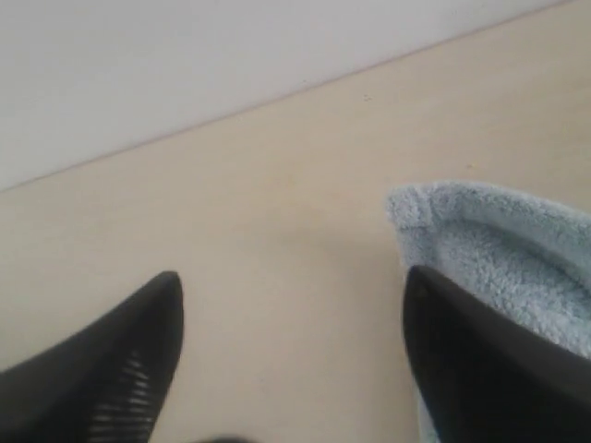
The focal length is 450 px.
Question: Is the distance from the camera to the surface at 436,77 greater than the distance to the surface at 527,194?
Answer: yes

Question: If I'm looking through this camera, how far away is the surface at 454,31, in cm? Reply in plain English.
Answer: 27.2 cm from the camera.

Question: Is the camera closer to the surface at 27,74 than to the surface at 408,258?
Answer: no

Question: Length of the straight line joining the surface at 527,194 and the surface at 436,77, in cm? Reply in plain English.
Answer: roughly 9.5 cm

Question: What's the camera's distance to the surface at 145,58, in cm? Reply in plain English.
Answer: Around 29.2 cm.

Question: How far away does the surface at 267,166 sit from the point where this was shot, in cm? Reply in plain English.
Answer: Its depth is about 31.0 cm.

